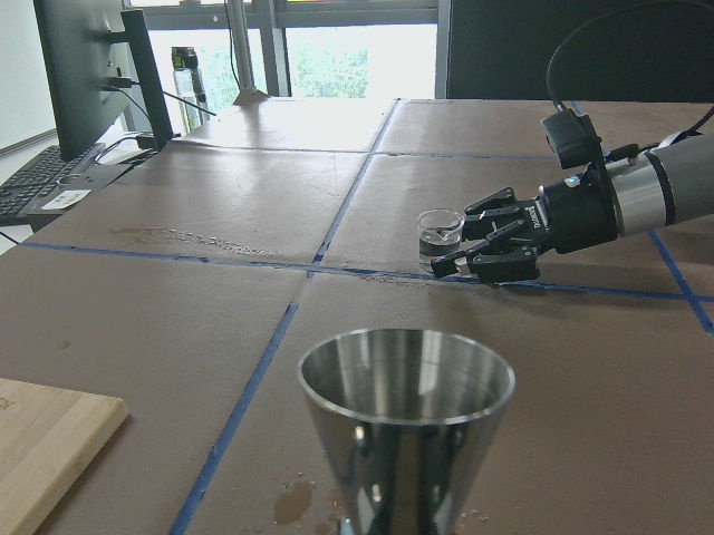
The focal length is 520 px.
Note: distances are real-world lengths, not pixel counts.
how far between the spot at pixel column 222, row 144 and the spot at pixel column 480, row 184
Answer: 50.8 centimeters
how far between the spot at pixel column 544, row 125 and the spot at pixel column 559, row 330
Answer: 19.6 centimeters
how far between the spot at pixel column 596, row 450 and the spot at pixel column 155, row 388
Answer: 35.2 centimeters
